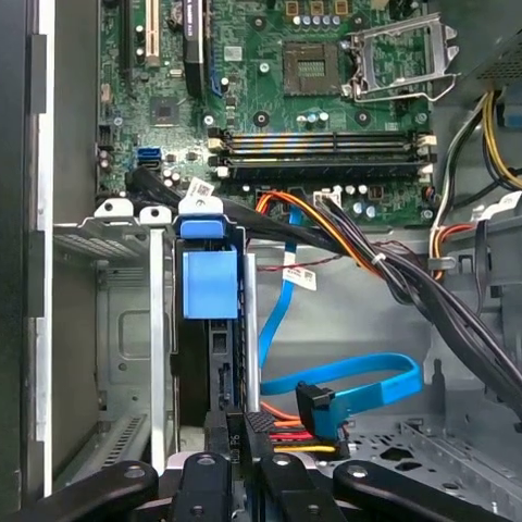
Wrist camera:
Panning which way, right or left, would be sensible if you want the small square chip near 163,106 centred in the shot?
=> left
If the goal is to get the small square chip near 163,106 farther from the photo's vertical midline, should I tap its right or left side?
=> right
